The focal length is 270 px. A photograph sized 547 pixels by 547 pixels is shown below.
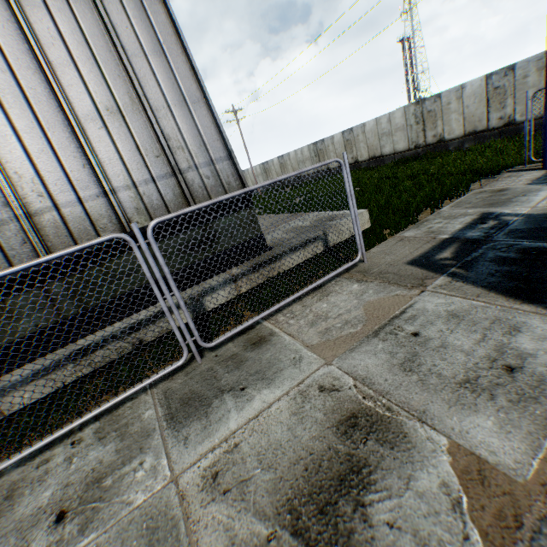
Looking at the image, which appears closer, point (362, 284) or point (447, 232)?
point (362, 284)

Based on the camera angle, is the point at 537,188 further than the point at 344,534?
Yes

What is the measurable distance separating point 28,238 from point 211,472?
517 cm

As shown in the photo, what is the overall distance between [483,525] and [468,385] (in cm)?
112

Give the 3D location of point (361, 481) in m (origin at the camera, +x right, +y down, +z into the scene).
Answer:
(0.66, 1.58, 2.07)

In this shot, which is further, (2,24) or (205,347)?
(2,24)

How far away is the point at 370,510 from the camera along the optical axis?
190 centimetres

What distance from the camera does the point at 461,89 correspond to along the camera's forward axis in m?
16.2

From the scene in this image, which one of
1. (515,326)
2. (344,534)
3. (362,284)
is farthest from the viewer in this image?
(362,284)

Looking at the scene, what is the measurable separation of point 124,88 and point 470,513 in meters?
8.01

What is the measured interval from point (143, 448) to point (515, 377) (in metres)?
3.77

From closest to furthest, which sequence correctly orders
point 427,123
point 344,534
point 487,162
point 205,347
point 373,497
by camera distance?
point 344,534
point 373,497
point 205,347
point 487,162
point 427,123

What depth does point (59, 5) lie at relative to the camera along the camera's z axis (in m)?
5.31

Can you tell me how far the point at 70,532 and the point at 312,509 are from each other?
215 centimetres

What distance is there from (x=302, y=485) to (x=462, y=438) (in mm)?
1304

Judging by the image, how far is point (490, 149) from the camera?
39.9 ft

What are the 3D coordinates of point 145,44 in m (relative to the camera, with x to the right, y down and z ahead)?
(-2.78, -4.98, 5.96)

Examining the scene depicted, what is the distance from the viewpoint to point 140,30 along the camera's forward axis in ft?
19.5

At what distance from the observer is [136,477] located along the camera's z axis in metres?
2.68

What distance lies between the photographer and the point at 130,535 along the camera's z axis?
2211 millimetres

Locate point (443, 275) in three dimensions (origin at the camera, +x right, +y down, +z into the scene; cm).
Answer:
(272, 3, 439)

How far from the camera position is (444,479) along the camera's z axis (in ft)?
6.33

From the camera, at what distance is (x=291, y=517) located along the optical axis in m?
2.00
